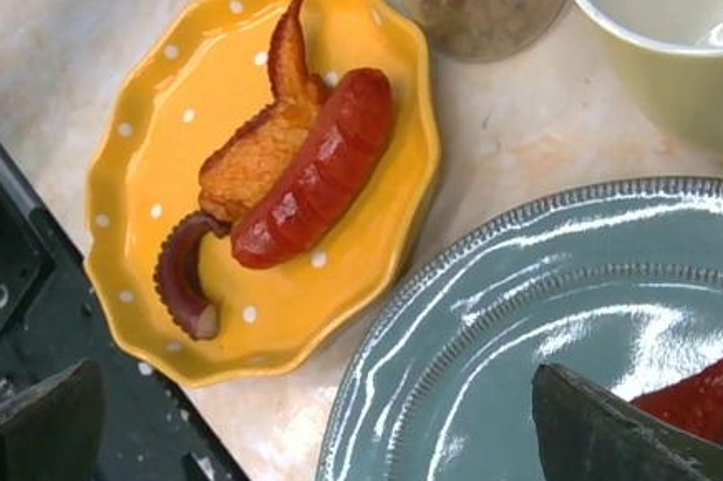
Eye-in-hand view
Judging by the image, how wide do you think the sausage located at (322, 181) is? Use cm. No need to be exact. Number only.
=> 3
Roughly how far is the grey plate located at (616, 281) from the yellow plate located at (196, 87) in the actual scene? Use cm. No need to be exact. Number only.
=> 23
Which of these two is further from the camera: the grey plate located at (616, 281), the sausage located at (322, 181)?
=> sausage
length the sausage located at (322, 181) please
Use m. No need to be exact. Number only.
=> 0.09
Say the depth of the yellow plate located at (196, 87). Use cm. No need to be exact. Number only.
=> 36
